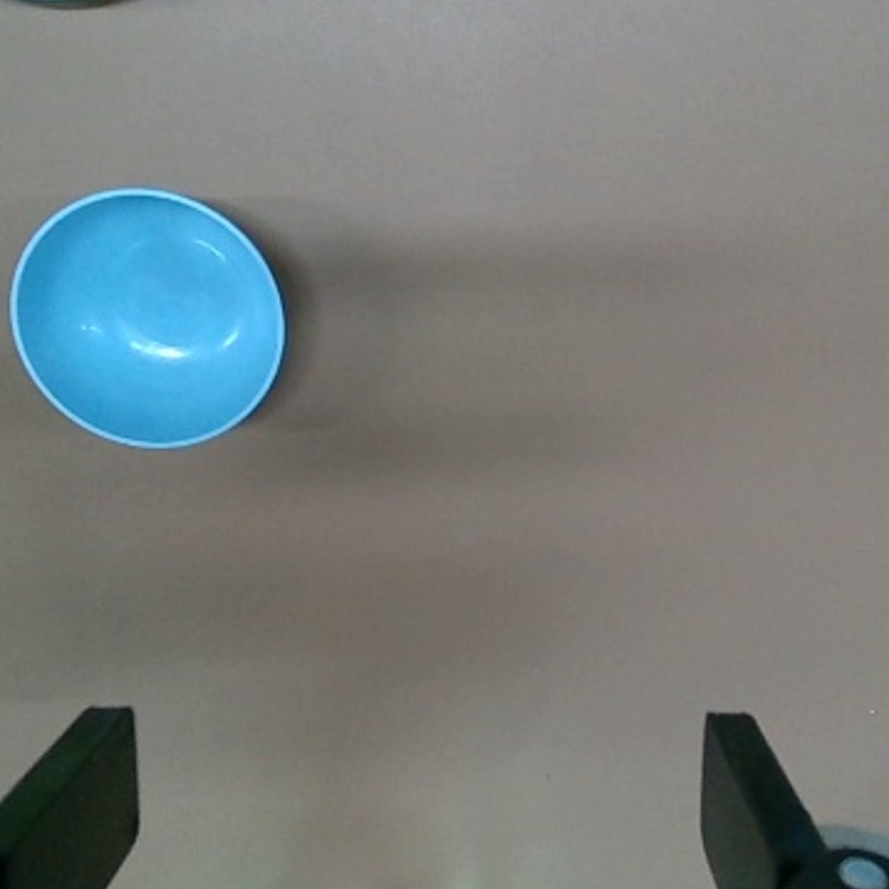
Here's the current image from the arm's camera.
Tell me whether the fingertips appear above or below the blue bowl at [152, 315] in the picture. below
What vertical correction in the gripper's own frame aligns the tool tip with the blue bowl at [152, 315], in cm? up 6.0
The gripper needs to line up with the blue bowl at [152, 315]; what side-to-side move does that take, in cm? left 17.4
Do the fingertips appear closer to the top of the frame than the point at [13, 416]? no
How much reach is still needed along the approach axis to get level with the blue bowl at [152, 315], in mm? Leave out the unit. 369
